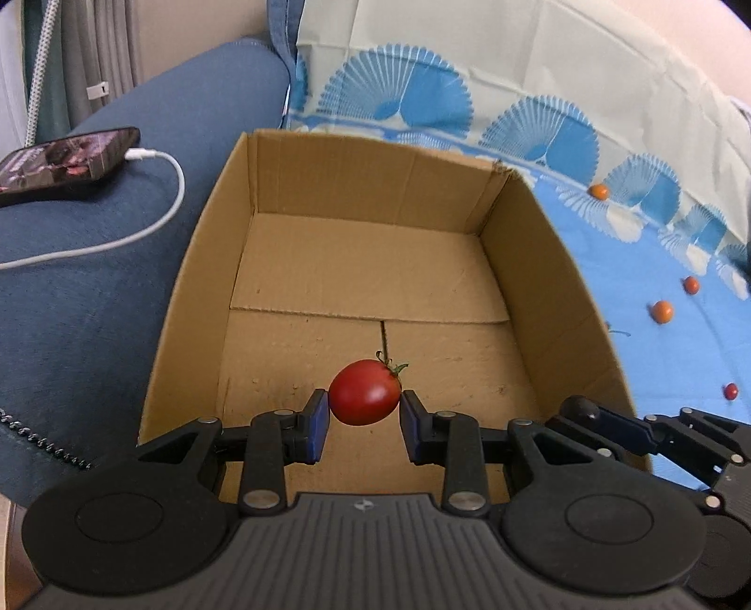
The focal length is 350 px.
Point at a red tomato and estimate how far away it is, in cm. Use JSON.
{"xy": [364, 392], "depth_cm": 14.0}
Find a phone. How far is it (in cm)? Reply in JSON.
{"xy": [84, 172], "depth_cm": 15.5}
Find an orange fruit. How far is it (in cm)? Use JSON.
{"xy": [663, 312], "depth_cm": 40.1}
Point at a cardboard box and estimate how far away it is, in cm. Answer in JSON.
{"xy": [329, 250], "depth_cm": 33.8}
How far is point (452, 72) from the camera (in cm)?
47.1
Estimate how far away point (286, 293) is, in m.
0.299
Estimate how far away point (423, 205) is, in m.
0.358
